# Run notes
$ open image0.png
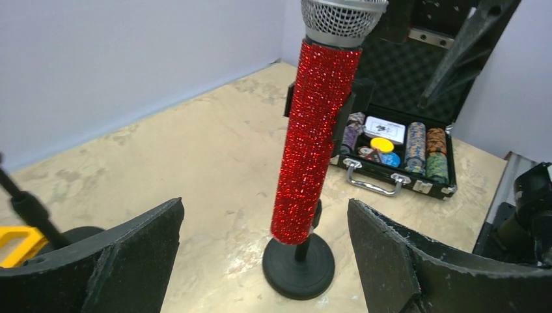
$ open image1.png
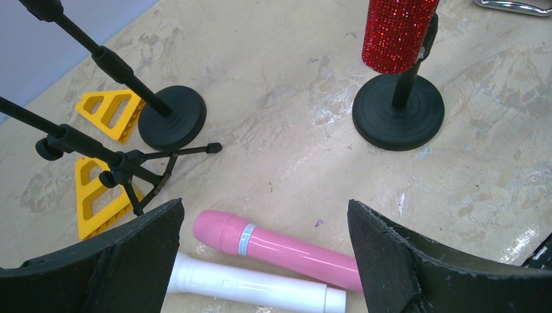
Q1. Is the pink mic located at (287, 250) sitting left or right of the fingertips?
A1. I'd say right.

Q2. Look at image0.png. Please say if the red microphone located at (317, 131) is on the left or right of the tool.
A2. Right for the red microphone located at (317, 131).

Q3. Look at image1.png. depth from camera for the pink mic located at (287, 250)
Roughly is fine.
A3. Looks like 12in.

